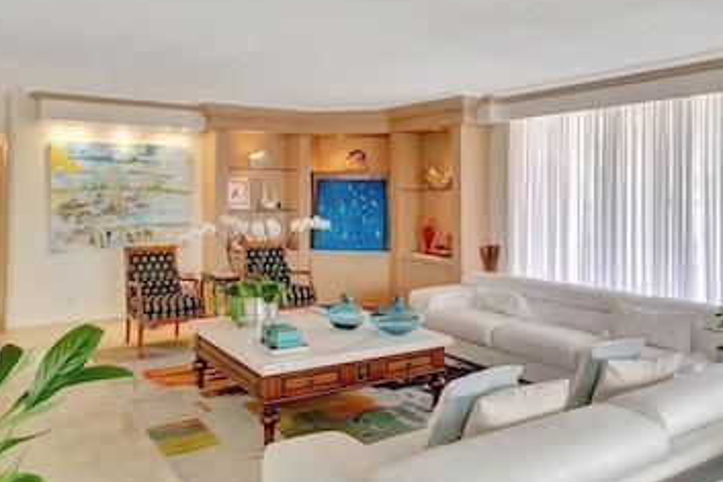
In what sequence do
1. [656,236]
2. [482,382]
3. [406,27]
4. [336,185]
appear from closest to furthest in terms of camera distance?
[482,382]
[406,27]
[656,236]
[336,185]

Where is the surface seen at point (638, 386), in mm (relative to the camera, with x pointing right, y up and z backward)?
(1118, -584, -2536)

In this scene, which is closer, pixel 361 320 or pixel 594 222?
pixel 361 320

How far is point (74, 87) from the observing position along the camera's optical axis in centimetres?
590

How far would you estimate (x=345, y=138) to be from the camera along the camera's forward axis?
8.25 m

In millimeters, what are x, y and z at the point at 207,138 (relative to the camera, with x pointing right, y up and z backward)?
(-1855, 1241, -7226)

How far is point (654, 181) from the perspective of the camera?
5.37 meters

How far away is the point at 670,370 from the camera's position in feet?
8.91

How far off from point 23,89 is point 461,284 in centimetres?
492

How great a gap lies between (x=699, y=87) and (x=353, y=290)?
461cm

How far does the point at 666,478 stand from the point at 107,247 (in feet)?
20.3

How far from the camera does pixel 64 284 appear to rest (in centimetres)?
664

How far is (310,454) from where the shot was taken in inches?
91.0

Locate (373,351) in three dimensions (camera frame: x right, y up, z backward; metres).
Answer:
(0.07, -0.69, -3.91)

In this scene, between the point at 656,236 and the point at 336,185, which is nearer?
the point at 656,236

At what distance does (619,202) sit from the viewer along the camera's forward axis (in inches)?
222

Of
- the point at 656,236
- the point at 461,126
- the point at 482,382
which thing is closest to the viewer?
the point at 482,382

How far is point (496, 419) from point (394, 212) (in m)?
5.65

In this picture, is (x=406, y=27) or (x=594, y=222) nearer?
(x=406, y=27)

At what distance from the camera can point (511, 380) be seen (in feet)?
7.74

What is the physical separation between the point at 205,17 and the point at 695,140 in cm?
400

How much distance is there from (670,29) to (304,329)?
3.15m

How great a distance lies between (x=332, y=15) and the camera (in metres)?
3.46
